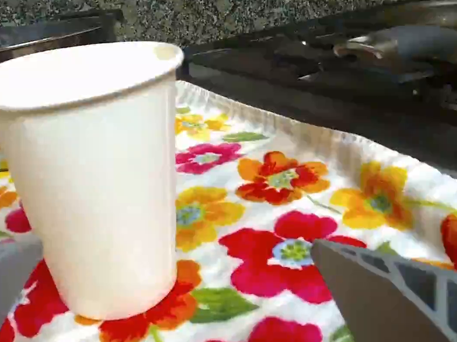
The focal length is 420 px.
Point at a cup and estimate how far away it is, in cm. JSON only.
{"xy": [81, 119], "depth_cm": 13.4}
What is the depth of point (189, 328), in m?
0.170
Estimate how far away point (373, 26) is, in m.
0.623
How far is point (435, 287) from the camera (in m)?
0.074
